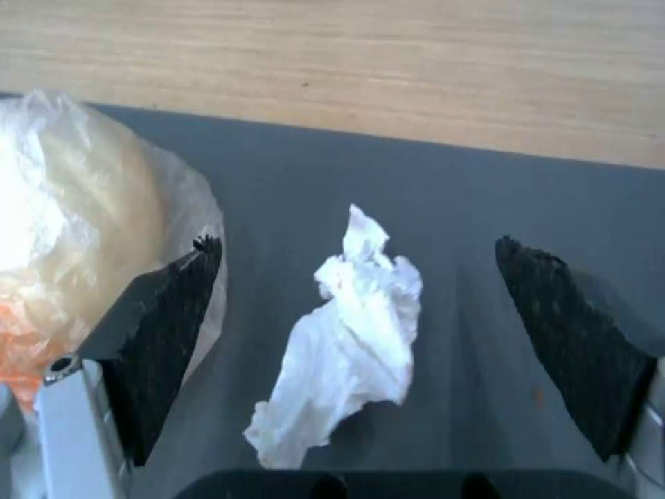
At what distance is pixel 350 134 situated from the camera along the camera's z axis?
0.19 metres

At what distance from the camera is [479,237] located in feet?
0.52

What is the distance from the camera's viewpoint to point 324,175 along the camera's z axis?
0.577 feet

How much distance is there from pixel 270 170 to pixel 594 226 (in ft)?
0.53

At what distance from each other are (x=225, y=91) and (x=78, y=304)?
140 millimetres

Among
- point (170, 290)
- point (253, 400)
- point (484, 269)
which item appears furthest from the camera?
point (484, 269)

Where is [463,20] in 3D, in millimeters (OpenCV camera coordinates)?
(103, -137, 269)

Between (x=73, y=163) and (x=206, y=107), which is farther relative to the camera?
(x=206, y=107)

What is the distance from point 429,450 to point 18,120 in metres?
0.16

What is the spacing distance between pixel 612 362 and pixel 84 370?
0.12 metres

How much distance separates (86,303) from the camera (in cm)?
10.9

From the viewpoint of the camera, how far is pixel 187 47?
242 mm

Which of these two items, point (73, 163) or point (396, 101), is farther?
point (396, 101)

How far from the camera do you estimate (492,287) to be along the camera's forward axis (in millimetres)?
144

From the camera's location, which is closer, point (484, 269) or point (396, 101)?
point (484, 269)

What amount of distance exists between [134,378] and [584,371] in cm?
10.8

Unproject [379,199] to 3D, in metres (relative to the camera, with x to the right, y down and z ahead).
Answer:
(0.023, -0.019, 0.169)

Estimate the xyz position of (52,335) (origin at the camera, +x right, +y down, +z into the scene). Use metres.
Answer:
(-0.086, 0.020, 0.103)

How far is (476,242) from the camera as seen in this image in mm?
156

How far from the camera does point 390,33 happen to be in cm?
25.6

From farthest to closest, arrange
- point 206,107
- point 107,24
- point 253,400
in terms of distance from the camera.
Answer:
point 107,24 > point 206,107 > point 253,400

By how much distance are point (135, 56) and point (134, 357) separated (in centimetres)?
21.8

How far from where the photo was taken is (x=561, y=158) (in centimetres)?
18.5
